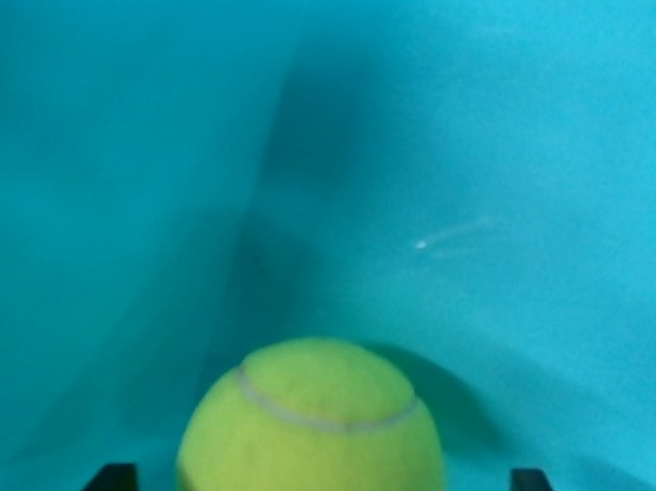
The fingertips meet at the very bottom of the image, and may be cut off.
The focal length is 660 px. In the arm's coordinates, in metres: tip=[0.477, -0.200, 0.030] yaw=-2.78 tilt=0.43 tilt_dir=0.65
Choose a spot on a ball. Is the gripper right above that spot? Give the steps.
Ball: at (310, 462)
Going straight down, the gripper lands at: (329, 485)
Offset right in the picture ≈ 0.003 m
Offset up in the picture ≈ 0.016 m
Picture right, in the arm's axes = (cos(yaw), sin(yaw)) = (cos(-2.78), sin(-2.78)) = (-0.935, -0.354)
Picture up, in the arm's axes = (-sin(yaw), cos(yaw)) = (0.354, -0.935)
Move = offset right · picture right + offset up · picture up = 0.003 · (-0.935, -0.354) + 0.016 · (0.354, -0.935) = (0.003, -0.016) m
Target = tip + move = (0.477, -0.200) + (0.003, -0.016) = (0.480, -0.216) m
Distance to move = √(0.003² + (-0.016)²) = 0.016 m
Lined up (within 0.02 m)? 0.016 < 0.02, so yes
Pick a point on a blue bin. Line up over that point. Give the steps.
Blue bin: at (536, 116)
Going straight down, the gripper lands at: (329, 485)
Offset right in the picture ≈ 0.041 m
Offset up in the picture ≈ 0.089 m
Picture right, in the arm's axes = (cos(yaw), sin(yaw)) = (cos(-2.78), sin(-2.78)) = (-0.935, -0.354)
Picture up, in the arm's axes = (-sin(yaw), cos(yaw)) = (0.354, -0.935)
Move = offset right · picture right + offset up · picture up = 0.041 · (-0.935, -0.354) + 0.089 · (0.354, -0.935) = (-0.007, -0.098) m
Target = tip + move = (0.477, -0.200) + (-0.007, -0.098) = (0.470, -0.298) m
Distance to move = √((-0.007)² + (-0.098)²) = 0.098 m
Already lined up (within 0.02 m)? 0.098 ≥ 0.02, so no
